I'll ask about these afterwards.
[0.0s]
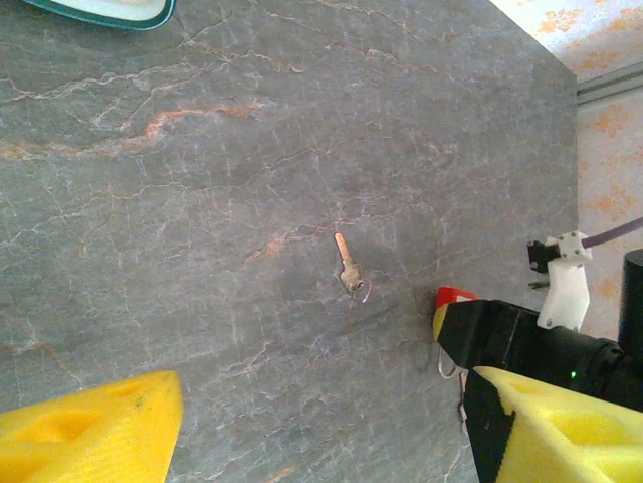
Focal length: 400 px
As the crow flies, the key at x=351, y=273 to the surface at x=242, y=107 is 15.8 centimetres.
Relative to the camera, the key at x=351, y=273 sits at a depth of 33.8 centimetres.
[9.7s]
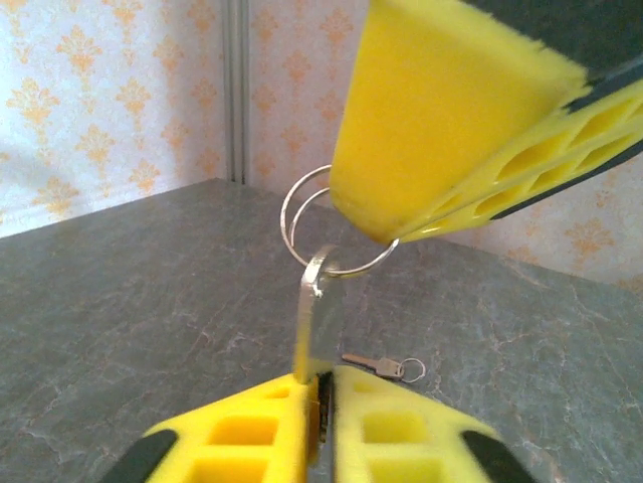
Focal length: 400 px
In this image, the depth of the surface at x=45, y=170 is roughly 52.3 centimetres.
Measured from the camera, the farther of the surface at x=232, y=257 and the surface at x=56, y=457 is the surface at x=232, y=257.
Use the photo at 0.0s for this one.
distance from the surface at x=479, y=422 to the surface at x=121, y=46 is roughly 26.8 centimetres
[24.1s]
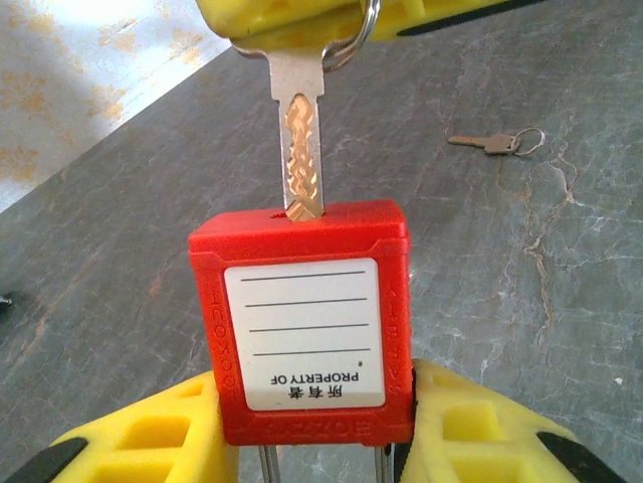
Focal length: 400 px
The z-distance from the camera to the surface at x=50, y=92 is 50.7 centimetres.
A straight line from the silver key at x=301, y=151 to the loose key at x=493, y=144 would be 26.7 centimetres long.
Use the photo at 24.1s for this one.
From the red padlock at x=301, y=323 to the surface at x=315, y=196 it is 2.3 centimetres.
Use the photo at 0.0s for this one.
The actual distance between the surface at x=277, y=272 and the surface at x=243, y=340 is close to 5.5 centimetres.
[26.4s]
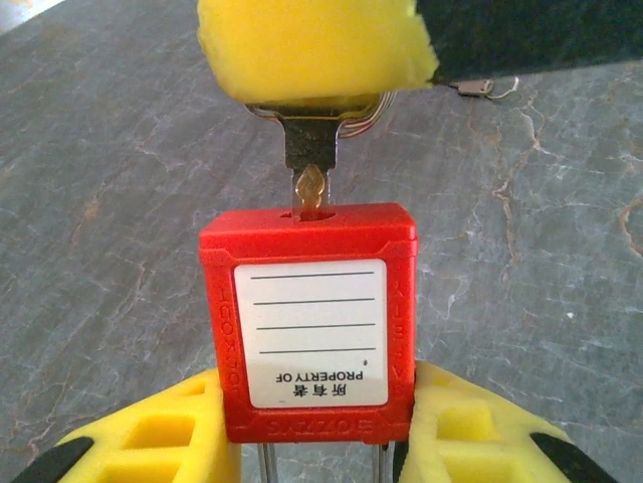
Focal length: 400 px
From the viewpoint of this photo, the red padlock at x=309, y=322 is 7.4 centimetres away.
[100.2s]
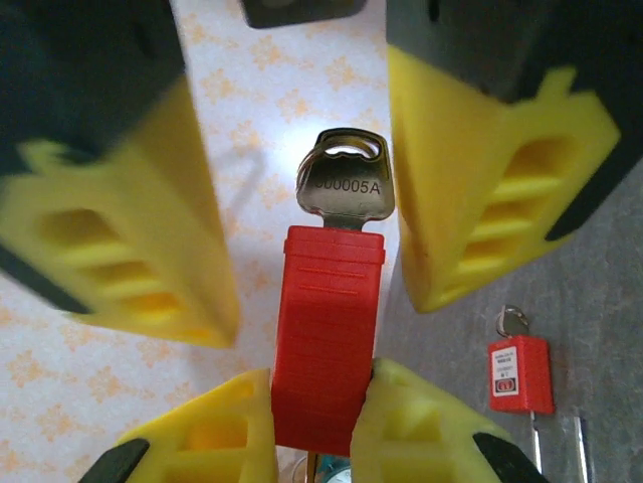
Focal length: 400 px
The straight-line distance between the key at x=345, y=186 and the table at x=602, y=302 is 21.1 centimetres.
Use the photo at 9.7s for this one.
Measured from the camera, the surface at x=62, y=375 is 29.9 centimetres away.
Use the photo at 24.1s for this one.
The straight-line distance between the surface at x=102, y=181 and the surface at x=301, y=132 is 48.0 centimetres.
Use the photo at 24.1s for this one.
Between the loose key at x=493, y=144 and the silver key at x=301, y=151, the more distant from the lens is the loose key.
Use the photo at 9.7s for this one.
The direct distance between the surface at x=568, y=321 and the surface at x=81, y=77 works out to 67.0 centimetres.
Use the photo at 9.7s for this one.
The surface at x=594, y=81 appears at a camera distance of 4.8 centimetres.
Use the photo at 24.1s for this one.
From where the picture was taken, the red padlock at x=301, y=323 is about 7.1 centimetres away.
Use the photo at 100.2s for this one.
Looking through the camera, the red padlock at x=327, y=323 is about 8.1 centimetres away.
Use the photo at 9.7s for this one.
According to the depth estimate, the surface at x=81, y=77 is 53.2 centimetres from the camera.
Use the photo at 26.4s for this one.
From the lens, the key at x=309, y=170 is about 7.5 centimetres away.
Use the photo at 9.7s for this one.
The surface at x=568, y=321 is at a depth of 41.2 centimetres.
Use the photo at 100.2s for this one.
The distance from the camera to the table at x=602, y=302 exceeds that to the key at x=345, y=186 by 13.4 centimetres.
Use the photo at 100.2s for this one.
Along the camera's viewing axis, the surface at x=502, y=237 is 6.8 centimetres out.
